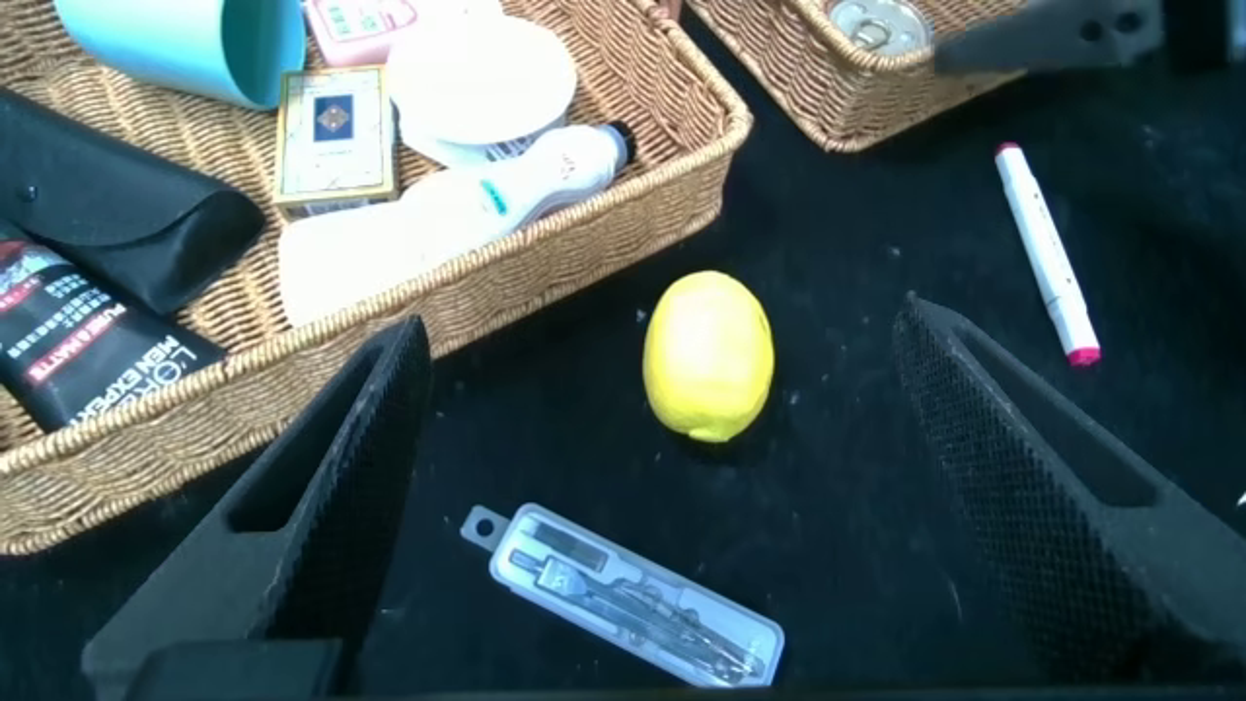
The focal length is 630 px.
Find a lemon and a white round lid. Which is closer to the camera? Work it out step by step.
Lemon: at (707, 339), depth ≈ 27.5 cm
White round lid: at (481, 71), depth ≈ 35.3 cm
Compare the depths: 27.5 < 35.3
Closer: lemon
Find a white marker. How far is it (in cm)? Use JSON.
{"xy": [1048, 259], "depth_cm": 36.1}
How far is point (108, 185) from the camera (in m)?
0.305
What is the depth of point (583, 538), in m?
0.276
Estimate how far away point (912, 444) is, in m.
0.317
